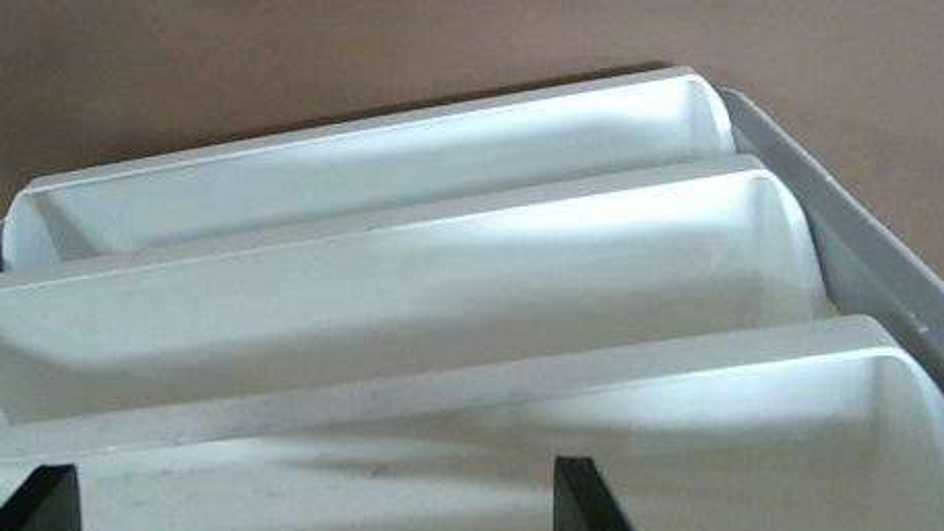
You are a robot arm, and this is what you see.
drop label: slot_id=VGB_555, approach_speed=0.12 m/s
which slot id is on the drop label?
slot VGB_555
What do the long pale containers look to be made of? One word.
Plastic
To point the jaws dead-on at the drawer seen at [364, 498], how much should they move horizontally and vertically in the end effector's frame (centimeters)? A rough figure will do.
right by 1 cm, then down by 1 cm
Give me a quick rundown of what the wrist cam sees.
Three long, open white bins sit one behind another inside a grey frame or tray, on a plain brown surface. They look empty as far as the view shows, with a few dark scuffs on the nearest one. Two dark gripper tips poke in at the bottom edge.
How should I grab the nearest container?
Pinch its rim with one finger on each side of the wall and lift slowly so it doesn't catch on its neighbour.
